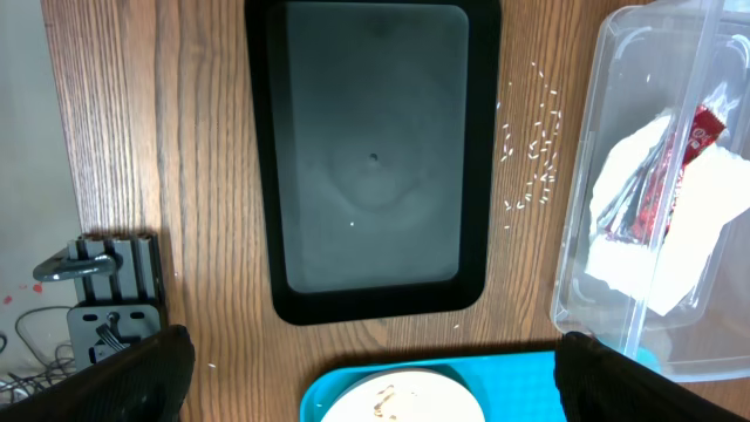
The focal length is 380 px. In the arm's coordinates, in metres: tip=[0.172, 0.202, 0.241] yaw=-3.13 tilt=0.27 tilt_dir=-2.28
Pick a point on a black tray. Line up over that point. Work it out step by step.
Black tray: at (373, 70)
Spot straight below the gripper: (324, 179)
Gap right in the image ≈ 0.042 m
Gap up in the image ≈ 0.090 m
Image right, in the arm's axes = (cos(yaw), sin(yaw)) = (cos(-3.13), sin(-3.13)) = (-1.000, -0.012)
Image up, in the arm's axes = (-sin(yaw), cos(yaw)) = (0.012, -1.000)
Move = gap right × image right + gap up × image up = 0.042 × (-1.000, -0.012) + 0.090 × (0.012, -1.000) = (-0.041, -0.091) m
Goal = tip + move = (0.172, 0.202) + (-0.041, -0.091) = (0.131, 0.111) m
Length of the move = √((-0.041)² + (-0.091)²) = 0.100 m
Lined up to begin with (within 0.02 m)? 0.100 ≥ 0.02, so no
